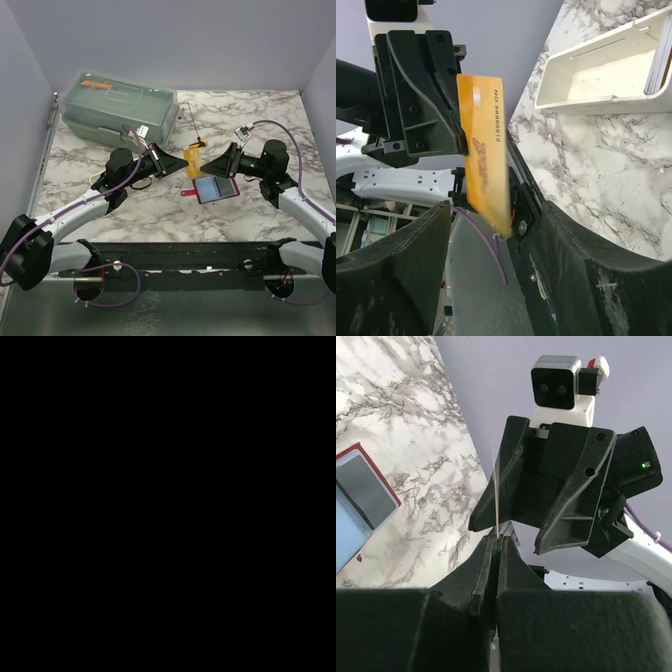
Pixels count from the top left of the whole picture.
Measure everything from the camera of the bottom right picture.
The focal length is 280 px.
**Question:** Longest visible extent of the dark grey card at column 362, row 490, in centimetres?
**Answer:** 8.4

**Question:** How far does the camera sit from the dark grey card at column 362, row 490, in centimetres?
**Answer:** 34.5

